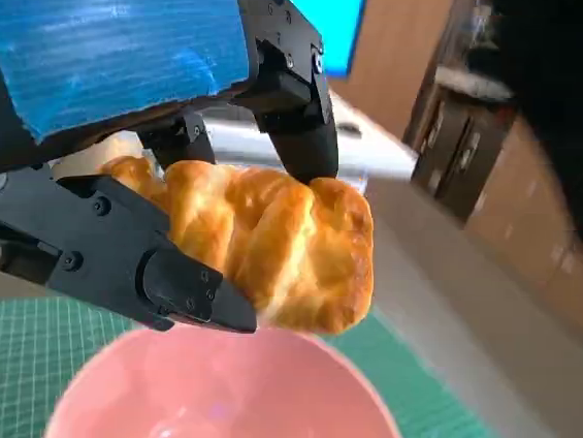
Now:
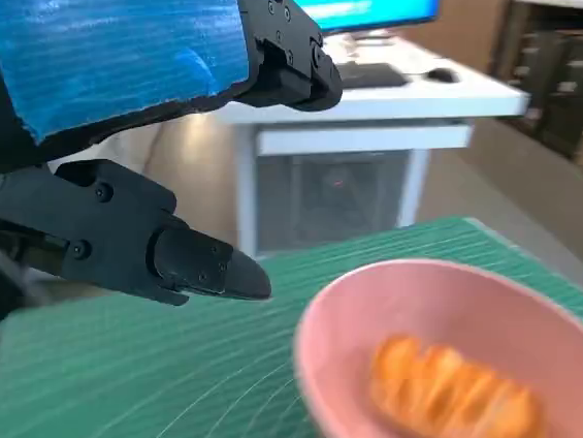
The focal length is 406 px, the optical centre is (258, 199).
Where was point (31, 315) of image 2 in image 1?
out of view
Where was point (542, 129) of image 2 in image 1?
[441, 195]
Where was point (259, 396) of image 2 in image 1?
out of view
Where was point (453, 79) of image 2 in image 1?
[357, 136]
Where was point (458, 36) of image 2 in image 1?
[382, 100]
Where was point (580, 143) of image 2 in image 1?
[472, 213]
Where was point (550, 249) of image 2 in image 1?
[433, 307]
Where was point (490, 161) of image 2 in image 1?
[395, 218]
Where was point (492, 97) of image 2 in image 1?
[387, 159]
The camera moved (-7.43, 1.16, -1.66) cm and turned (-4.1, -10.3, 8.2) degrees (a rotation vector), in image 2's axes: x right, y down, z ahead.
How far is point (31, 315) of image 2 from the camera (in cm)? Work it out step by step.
Same point in image 1: out of view, so can't triangulate
Estimated depth ≈ 41.2 cm
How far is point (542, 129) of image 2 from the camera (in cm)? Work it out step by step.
Same point in image 1: (441, 195)
Lens distortion: small
With the camera's turn undone = (441, 195) rotated by (4.1, 10.3, -8.2) degrees = (534, 129)
Shift in x = 534 − 542 = -8 px, too small to triangulate
Estimated depth ≈ 257.9 cm
